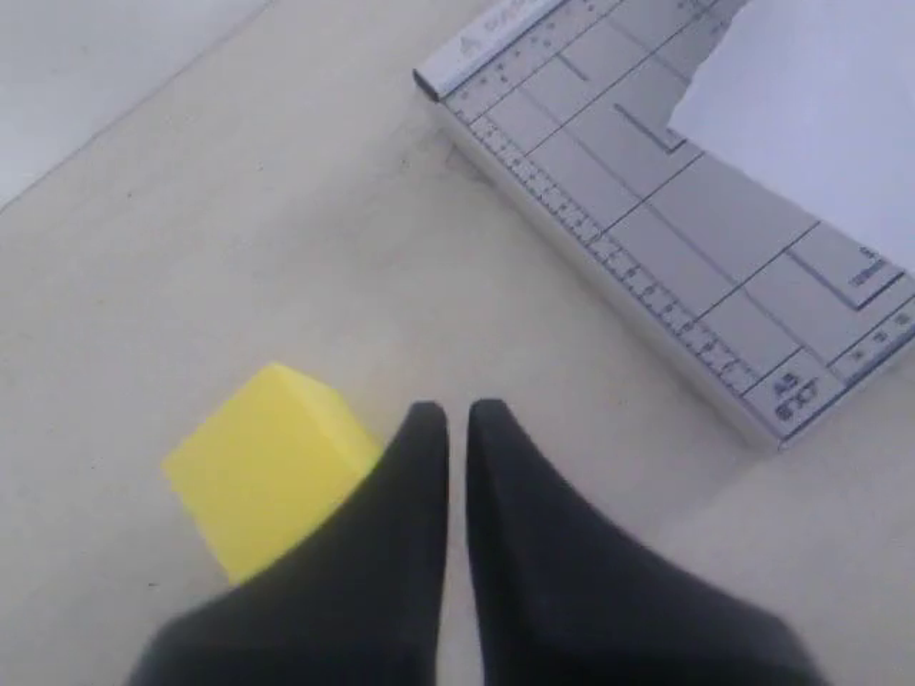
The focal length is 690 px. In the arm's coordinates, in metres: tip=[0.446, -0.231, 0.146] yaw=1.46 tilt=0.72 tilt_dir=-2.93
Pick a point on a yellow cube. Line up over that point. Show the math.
Yellow cube: at (283, 450)
Where the gripper would land: (547, 515)
Offset right in the image ≈ -0.092 m
Offset up in the image ≈ 0.020 m
Image right, in the arm's axes = (cos(yaw), sin(yaw)) = (cos(1.46), sin(1.46)) = (0.111, 0.994)
Image up, in the arm's axes = (-sin(yaw), cos(yaw)) = (-0.994, 0.111)
Move = offset right × image right + offset up × image up = -0.092 × (0.111, 0.994) + 0.020 × (-0.994, 0.111) = (-0.030, -0.089) m
New position = tip + move = (0.446, -0.231) + (-0.030, -0.089) = (0.416, -0.320) m
Distance to move = √((-0.030)² + (-0.089)²) = 0.094 m
Lined up already (within 0.02 m)? 0.094 ≥ 0.02, so no
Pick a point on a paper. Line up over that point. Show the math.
Paper: at (802, 99)
Where the gripper would land: (547, 515)
Offset right in the image ≈ 0.108 m
Offset up in the image ≈ 0.159 m
Image right, in the arm's axes = (cos(yaw), sin(yaw)) = (cos(1.46), sin(1.46)) = (0.111, 0.994)
Image up, in the arm's axes = (-sin(yaw), cos(yaw)) = (-0.994, 0.111)
Move = offset right × image right + offset up × image up = 0.108 × (0.111, 0.994) + 0.159 × (-0.994, 0.111) = (-0.146, 0.125) m
New position = tip + move = (0.446, -0.231) + (-0.146, 0.125) = (0.300, -0.106) m
Distance to move = √((-0.146)² + 0.125²) = 0.192 m
Lined up already (within 0.02 m)? 0.192 ≥ 0.02, so no
